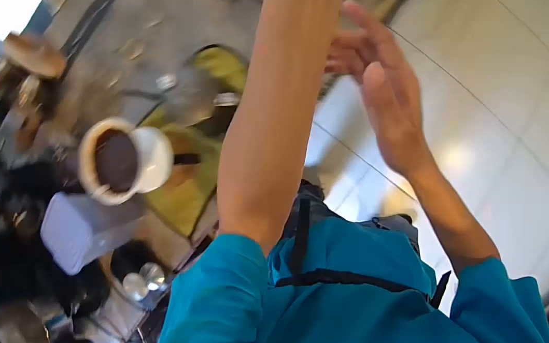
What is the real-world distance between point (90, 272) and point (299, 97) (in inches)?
24.47

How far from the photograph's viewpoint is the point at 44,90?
2.092 ft

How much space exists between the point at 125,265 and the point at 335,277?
1.423 ft

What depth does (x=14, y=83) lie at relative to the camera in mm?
529

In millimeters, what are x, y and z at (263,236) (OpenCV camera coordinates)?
(-10, 58, 277)

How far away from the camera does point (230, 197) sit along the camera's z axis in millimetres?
258

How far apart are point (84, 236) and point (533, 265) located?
1996 mm

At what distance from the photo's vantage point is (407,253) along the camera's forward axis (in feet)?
1.778

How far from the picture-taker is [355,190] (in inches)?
58.20

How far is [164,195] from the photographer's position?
0.593 meters

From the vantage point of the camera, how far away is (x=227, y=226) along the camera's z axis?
10.65 inches

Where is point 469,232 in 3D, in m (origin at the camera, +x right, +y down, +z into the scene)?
(0.225, 0.077, 0.315)

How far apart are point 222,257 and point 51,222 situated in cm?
35.7

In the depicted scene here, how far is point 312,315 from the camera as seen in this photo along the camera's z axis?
32.7 centimetres

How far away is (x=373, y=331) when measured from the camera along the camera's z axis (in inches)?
10.97

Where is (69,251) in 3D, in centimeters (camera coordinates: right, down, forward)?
(-32.2, 13.4, 41.4)

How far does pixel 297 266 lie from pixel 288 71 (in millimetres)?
393
